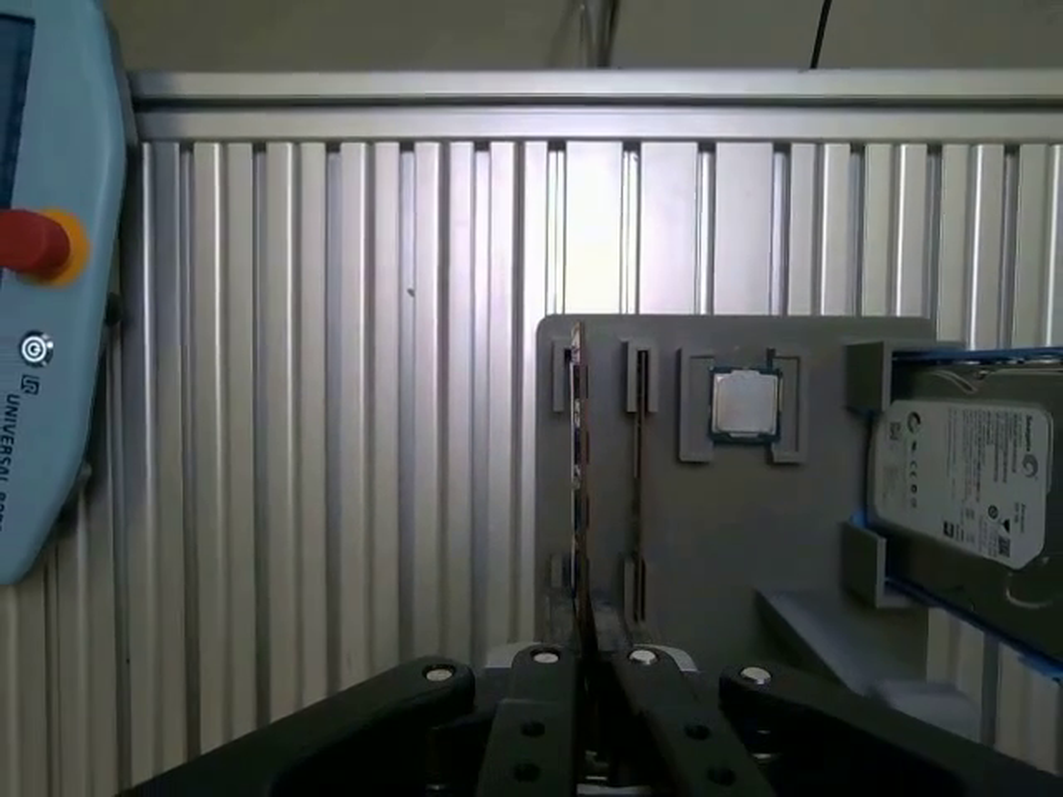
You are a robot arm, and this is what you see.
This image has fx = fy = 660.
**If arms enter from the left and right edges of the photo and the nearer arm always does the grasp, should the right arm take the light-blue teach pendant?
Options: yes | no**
no

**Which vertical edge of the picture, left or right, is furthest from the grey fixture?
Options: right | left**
left

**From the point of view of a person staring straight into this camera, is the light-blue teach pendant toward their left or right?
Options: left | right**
right

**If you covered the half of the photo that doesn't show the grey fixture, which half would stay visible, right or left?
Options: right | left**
right

